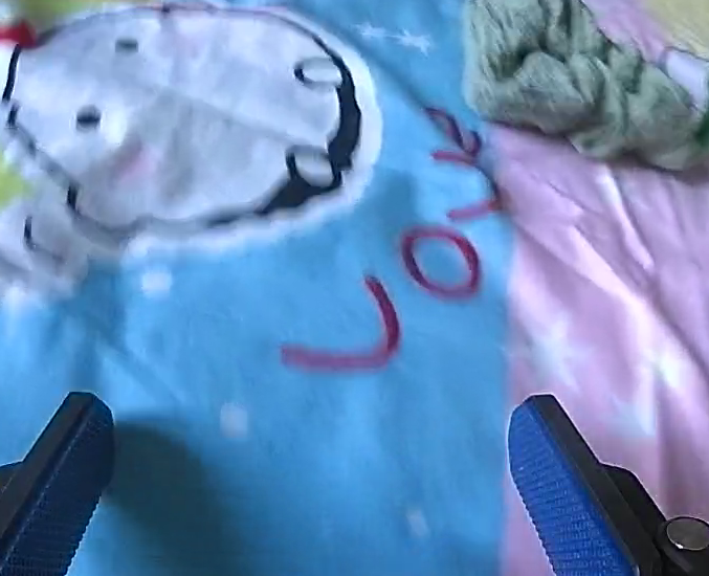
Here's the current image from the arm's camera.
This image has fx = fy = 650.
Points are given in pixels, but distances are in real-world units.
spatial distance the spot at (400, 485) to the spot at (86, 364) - 0.069 m
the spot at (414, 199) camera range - 0.174 m
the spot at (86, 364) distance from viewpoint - 0.123 m
